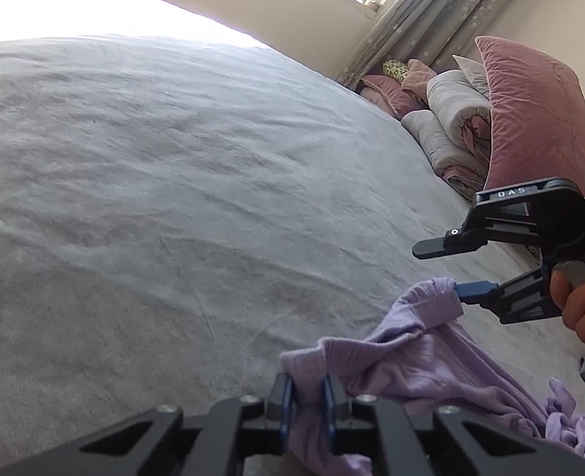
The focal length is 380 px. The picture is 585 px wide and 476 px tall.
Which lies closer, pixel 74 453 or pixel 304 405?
pixel 74 453

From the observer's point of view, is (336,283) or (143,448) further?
(336,283)

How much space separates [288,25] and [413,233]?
2.161m

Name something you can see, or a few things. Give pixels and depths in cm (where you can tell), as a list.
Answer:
- grey bedspread (134,188): 23.7 cm
- lilac knit garment (418,366)

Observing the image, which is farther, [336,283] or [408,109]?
[408,109]

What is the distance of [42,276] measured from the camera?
5.80 inches

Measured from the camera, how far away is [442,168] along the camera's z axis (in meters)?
1.027

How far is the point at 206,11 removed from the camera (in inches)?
80.71

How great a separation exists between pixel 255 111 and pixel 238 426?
19.07 inches

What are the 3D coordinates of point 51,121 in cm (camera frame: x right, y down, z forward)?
(-18.8, -9.7, 24.4)

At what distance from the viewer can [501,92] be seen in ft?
2.977

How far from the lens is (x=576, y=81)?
0.921m

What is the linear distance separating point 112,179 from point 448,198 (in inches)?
28.77

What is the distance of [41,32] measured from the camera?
38.5cm

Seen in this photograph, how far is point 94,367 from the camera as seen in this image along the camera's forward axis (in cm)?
13.1

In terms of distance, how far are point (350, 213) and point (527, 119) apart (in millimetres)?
761

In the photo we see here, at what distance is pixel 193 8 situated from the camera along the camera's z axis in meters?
2.033

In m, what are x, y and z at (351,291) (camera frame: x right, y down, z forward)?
(0.044, 0.039, 0.280)
